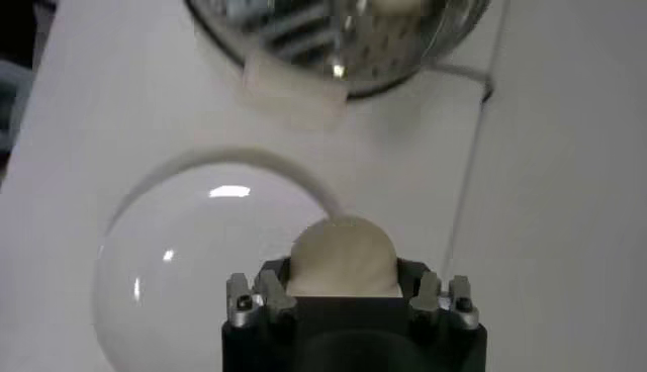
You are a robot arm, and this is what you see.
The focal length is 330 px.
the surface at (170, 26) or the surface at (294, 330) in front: surface at (294, 330)
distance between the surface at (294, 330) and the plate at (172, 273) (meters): 0.342
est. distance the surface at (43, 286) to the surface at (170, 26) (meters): 0.355
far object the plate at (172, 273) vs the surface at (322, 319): plate at (172, 273)
